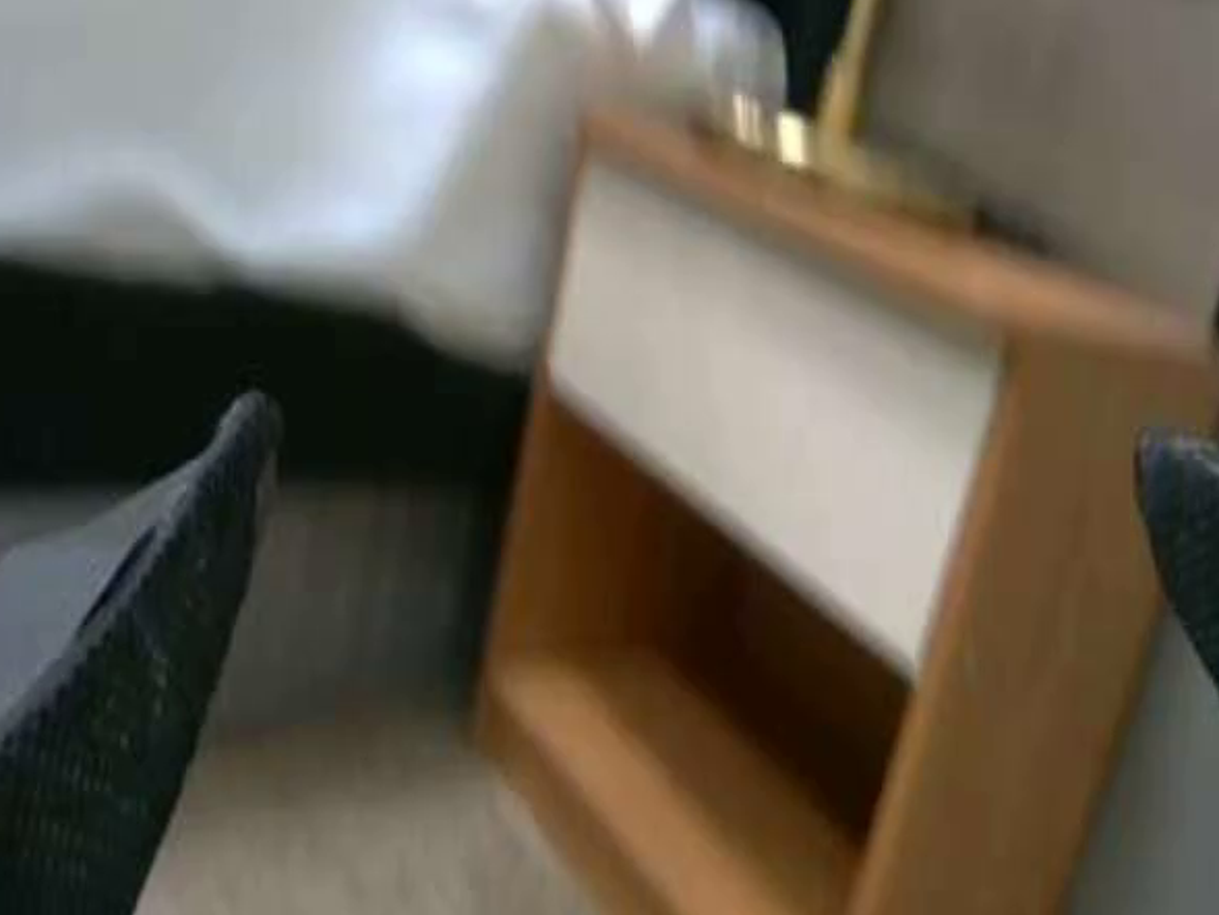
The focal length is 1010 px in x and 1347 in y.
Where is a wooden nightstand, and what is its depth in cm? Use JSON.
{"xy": [733, 655], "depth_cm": 96.7}
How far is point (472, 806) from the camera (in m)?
0.800
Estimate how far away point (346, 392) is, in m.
0.737
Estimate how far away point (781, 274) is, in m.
0.590
